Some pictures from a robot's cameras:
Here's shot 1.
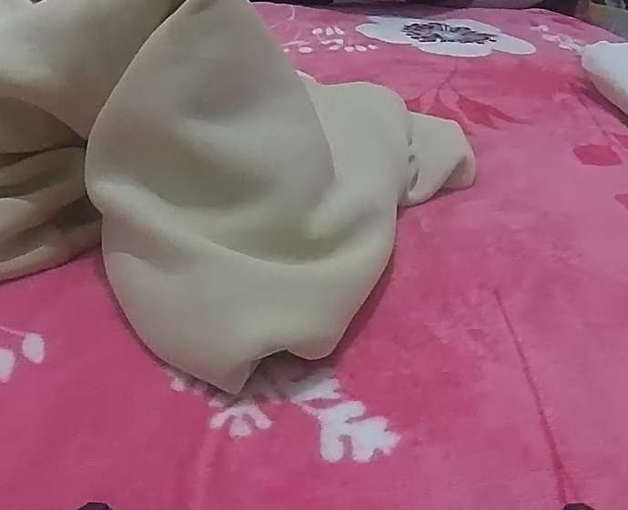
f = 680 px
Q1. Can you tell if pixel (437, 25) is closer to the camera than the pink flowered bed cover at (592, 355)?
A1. No

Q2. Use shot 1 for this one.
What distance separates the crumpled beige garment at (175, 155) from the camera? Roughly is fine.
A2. 29 centimeters

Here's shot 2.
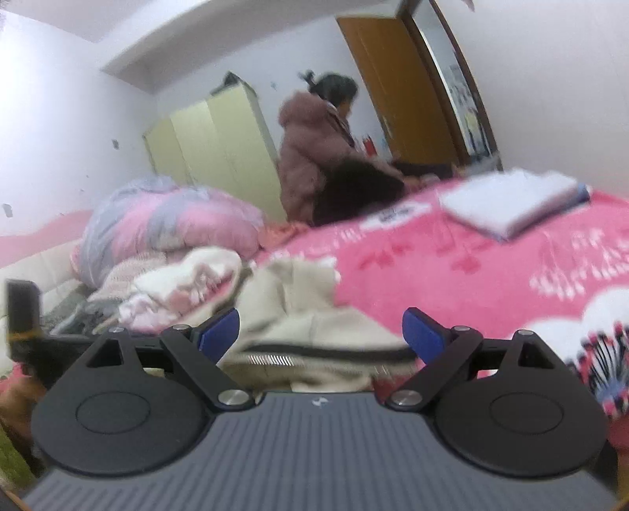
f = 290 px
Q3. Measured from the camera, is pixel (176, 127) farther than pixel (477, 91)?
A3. Yes

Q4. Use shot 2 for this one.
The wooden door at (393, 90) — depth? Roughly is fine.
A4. 236 centimeters

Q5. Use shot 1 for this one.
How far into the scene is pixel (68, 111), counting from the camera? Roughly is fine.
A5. 31 centimeters

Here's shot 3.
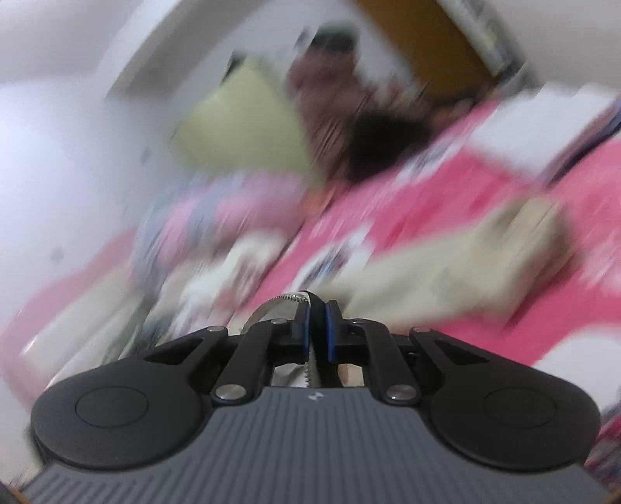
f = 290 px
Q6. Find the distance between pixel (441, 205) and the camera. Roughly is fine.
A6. 49 centimeters

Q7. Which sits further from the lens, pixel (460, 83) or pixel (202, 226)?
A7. Pixel (460, 83)

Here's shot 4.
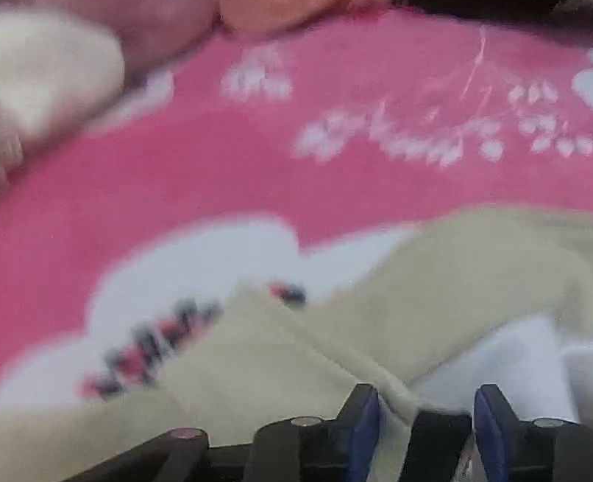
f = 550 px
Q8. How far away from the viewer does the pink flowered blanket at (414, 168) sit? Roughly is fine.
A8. 33 centimeters

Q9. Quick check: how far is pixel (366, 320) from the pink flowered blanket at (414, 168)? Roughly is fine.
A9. 17 centimeters

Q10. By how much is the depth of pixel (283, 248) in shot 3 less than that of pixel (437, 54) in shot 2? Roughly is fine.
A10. 136 centimeters

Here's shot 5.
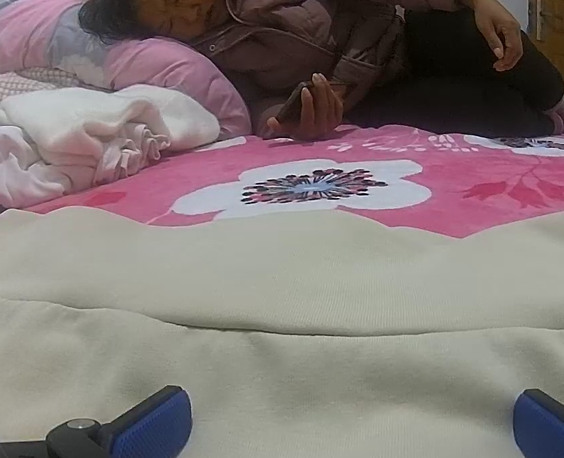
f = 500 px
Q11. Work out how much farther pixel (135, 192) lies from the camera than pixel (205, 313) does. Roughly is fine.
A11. 38 centimeters

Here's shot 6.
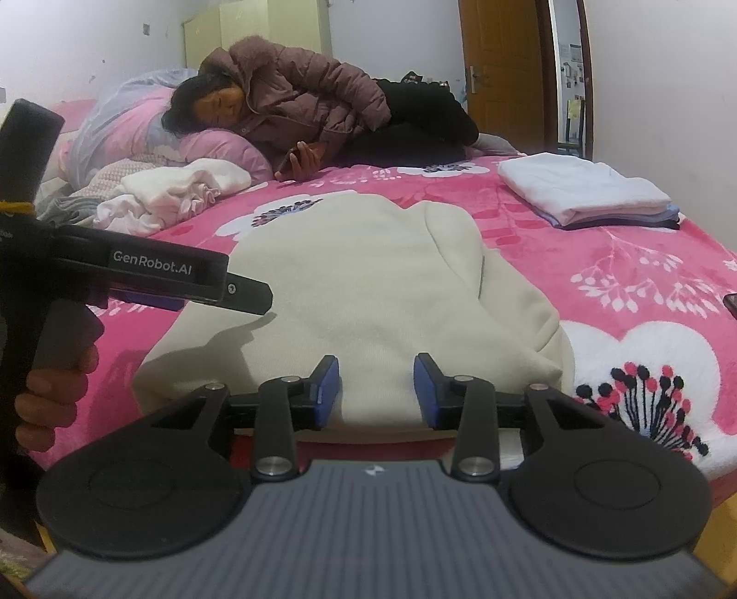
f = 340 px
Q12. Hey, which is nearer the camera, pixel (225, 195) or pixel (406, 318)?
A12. Pixel (406, 318)

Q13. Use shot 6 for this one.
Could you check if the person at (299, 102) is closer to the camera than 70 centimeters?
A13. No

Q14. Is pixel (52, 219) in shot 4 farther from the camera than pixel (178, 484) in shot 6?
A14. Yes

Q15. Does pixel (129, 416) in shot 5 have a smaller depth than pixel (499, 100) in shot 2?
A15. Yes

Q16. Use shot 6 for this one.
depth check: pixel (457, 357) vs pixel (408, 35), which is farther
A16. Pixel (408, 35)

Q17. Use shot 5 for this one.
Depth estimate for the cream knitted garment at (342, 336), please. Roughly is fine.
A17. 16 centimeters

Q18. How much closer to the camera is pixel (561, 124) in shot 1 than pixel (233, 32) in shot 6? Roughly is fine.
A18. 122 centimeters

